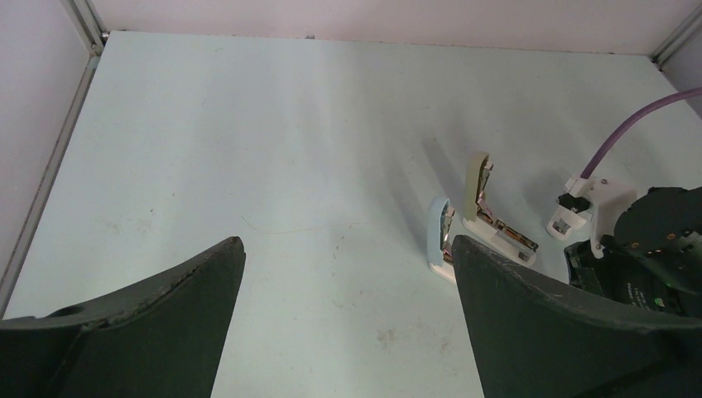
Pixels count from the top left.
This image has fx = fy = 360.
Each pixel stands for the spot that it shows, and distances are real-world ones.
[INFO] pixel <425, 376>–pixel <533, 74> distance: 0.613 metres.
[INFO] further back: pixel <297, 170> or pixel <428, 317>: Pixel <297, 170>.
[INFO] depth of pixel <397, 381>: 0.376 metres.
